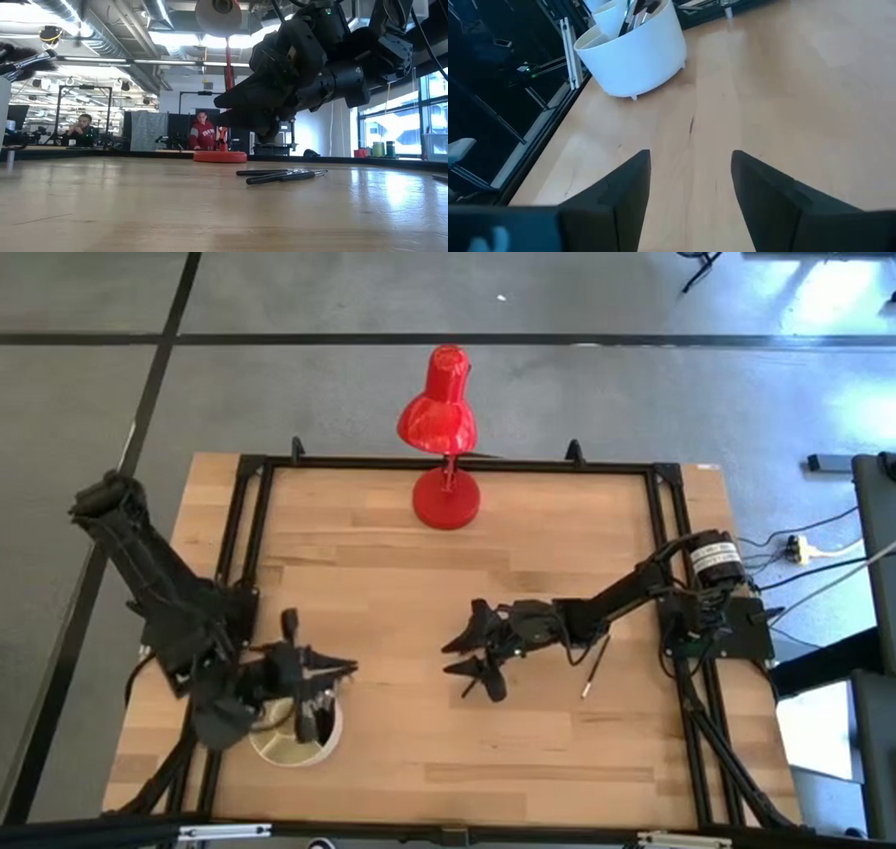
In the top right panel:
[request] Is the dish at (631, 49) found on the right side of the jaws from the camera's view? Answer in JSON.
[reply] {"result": false}
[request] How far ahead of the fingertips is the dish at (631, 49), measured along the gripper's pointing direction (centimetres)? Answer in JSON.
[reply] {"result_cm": 18.9}
